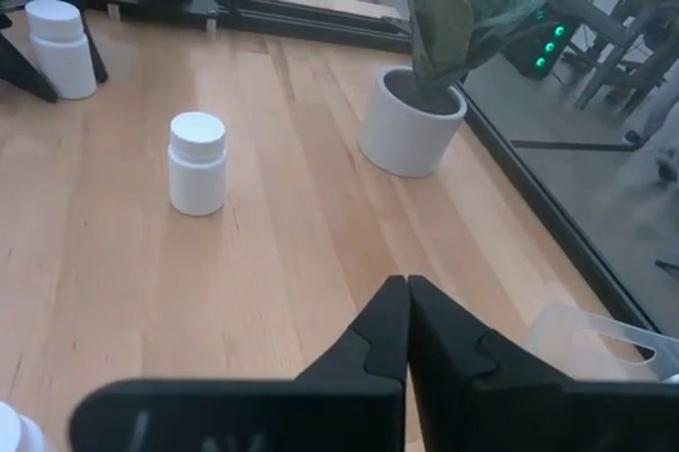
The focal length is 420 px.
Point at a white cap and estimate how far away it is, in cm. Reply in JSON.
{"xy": [198, 128], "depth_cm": 28.4}
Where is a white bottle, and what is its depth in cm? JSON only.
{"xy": [76, 72], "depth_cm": 35.9}
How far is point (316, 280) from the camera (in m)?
0.313
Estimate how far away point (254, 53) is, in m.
0.517
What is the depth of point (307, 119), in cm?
45.3
